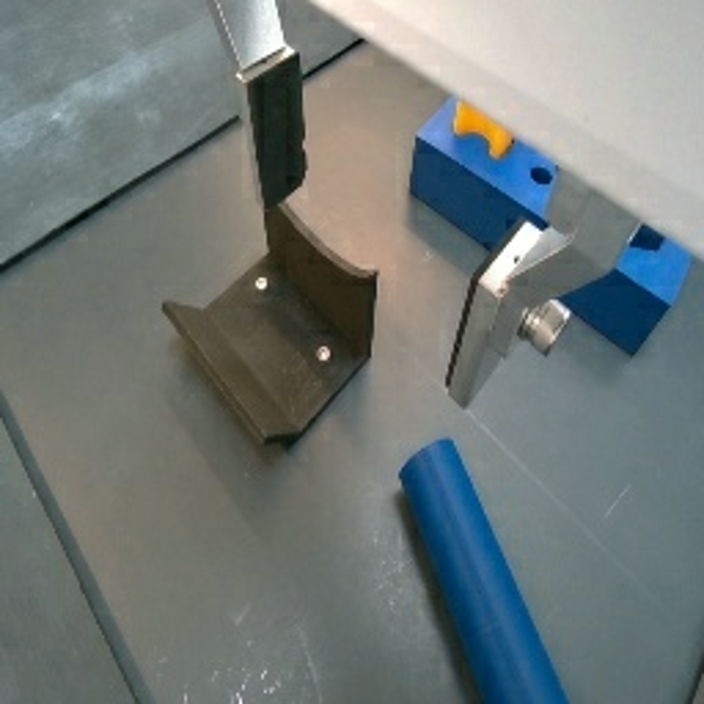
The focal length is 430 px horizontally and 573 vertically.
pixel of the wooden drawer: wooden drawer not found
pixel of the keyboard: can't see any keyboard
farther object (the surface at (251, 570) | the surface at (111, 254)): the surface at (111, 254)
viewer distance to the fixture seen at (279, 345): 339 millimeters
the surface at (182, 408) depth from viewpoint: 322 millimeters
